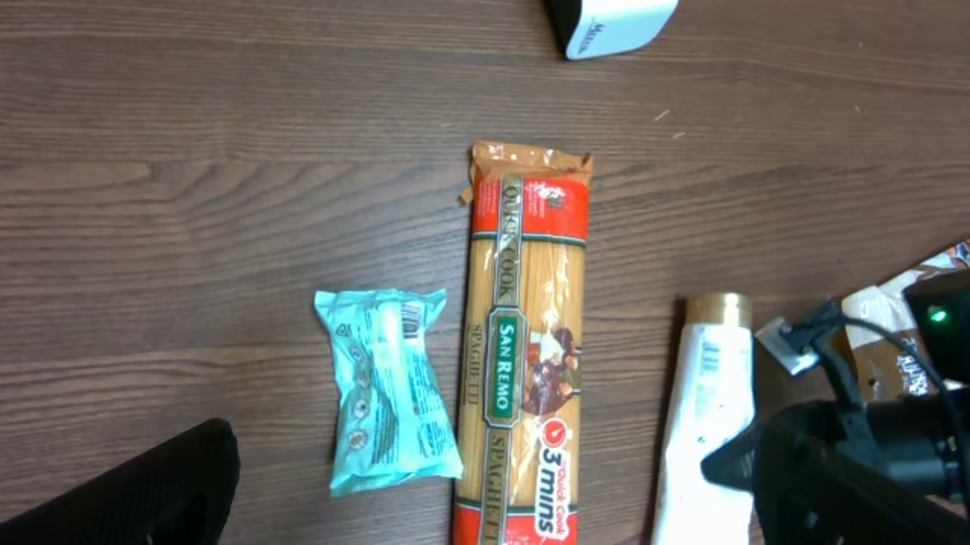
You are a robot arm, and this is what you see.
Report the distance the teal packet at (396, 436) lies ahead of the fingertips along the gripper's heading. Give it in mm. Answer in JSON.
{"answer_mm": 159}
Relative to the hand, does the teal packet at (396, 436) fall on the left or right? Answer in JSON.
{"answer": "left"}
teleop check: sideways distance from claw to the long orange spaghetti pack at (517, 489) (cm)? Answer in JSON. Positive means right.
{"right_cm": 2.0}
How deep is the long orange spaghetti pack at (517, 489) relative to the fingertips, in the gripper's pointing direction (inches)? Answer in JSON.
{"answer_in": 5.9}
